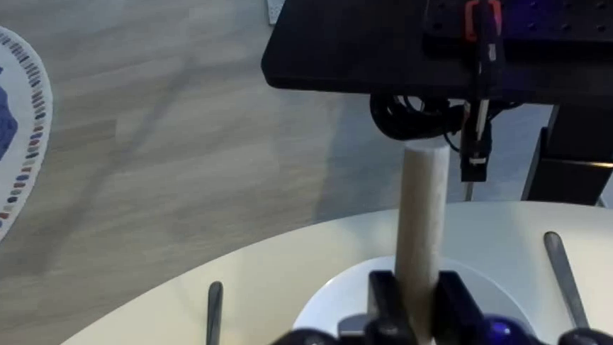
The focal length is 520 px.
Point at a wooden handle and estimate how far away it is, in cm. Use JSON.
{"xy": [425, 162], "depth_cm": 14.5}
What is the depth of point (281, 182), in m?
1.452
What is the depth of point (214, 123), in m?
1.601
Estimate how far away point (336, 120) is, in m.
1.528
